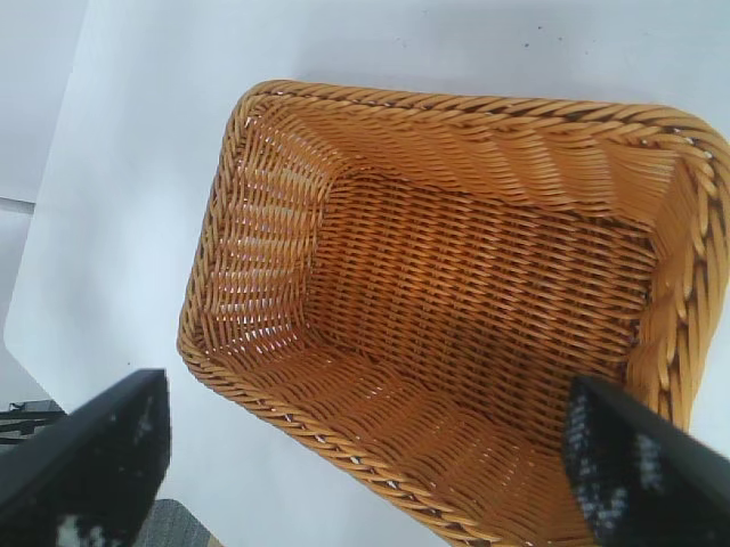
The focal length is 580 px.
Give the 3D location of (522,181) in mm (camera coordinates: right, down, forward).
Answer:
(80, -41, 305)

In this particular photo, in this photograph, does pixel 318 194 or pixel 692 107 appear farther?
pixel 318 194

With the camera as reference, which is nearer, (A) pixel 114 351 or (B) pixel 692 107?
(B) pixel 692 107

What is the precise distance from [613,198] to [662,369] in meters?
0.106

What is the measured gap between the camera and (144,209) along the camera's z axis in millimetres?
547

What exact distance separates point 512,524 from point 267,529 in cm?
22.3

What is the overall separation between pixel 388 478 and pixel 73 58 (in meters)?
0.620

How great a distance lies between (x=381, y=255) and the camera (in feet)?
1.237

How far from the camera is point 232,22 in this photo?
1.667ft

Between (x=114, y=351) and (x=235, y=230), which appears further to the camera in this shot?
(x=114, y=351)

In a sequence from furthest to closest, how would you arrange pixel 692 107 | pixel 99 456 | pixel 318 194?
pixel 318 194
pixel 692 107
pixel 99 456

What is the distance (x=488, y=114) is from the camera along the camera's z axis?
0.853ft

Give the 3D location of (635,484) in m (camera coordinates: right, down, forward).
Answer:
(0.043, 0.036, 0.095)

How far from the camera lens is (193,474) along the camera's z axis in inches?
18.22

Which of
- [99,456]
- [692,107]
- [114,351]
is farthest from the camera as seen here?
[114,351]

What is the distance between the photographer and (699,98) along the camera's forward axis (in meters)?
0.287

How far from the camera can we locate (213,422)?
1.503 feet

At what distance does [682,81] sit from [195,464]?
1.379ft

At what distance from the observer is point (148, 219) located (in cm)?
54.2

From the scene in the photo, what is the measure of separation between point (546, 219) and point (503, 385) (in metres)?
0.094

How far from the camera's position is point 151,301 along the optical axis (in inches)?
20.66

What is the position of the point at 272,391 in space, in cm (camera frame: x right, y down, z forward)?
(-5.5, 7.4, 32.9)

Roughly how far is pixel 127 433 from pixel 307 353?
0.288 meters
